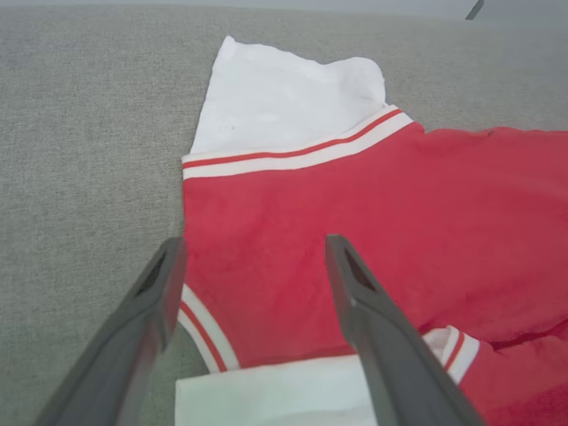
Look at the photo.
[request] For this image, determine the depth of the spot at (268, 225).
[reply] 20.7 centimetres.
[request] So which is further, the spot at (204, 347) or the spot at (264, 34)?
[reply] The spot at (264, 34).
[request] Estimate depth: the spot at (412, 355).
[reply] 6.8 centimetres.
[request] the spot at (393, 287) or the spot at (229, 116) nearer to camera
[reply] The spot at (393, 287).
